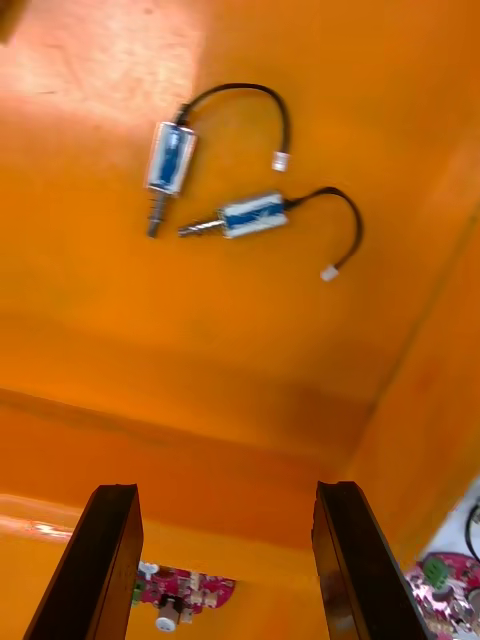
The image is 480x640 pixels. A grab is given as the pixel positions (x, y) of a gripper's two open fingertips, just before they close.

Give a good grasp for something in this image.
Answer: [[135, 131], [210, 176]]

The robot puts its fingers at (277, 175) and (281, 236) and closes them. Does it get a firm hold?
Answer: Yes

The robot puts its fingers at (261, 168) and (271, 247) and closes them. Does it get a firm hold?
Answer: Yes

